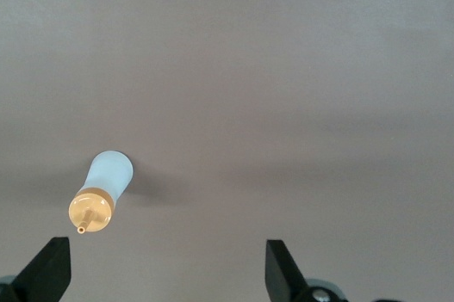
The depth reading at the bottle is 0.422 m.
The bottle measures 0.051 m across.
